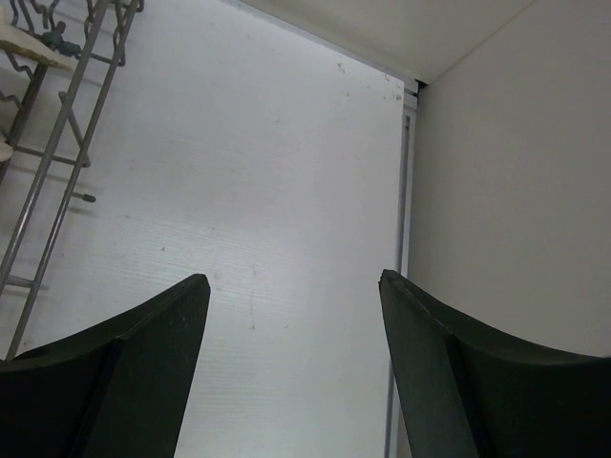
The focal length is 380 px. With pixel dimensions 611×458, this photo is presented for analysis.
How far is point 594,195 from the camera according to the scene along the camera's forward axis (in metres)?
0.335

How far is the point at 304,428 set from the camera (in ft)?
1.313

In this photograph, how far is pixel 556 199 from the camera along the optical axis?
1.204ft

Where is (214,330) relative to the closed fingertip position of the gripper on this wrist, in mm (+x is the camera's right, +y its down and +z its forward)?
(-89, 81, 234)

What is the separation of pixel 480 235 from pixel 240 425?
1.104ft

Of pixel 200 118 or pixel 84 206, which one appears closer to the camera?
pixel 84 206

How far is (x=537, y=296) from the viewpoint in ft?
1.189

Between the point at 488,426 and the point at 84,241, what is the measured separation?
1.235 feet

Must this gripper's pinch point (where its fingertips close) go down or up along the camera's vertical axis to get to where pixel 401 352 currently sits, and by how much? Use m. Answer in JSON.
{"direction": "down", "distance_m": 0.018}

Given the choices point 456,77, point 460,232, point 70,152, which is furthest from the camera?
point 456,77

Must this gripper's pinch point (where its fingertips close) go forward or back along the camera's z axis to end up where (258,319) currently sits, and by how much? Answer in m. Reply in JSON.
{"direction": "forward", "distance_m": 0.255}

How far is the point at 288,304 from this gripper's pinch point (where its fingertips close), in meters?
0.281

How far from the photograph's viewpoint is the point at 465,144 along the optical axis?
0.496 m

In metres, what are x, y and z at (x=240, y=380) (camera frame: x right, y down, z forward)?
(-0.068, 0.152, 0.384)

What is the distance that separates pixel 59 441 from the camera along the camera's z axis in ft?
0.209

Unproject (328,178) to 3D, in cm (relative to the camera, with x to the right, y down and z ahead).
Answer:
(2.7, -6.7, 47.8)

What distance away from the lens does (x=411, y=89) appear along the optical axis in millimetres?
586

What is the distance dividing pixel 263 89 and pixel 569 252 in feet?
1.225

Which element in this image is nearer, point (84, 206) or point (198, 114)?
point (84, 206)

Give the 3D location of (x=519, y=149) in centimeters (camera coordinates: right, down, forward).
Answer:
(23.7, -9.2, 41.7)

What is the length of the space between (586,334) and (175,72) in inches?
18.90

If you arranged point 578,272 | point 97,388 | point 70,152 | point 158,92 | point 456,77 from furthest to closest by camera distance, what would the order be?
point 456,77 → point 158,92 → point 70,152 → point 578,272 → point 97,388

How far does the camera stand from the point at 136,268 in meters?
0.365

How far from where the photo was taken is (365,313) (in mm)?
461

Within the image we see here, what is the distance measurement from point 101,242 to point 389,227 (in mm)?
339

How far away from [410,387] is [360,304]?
0.358 meters

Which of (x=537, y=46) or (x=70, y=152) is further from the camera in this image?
(x=537, y=46)
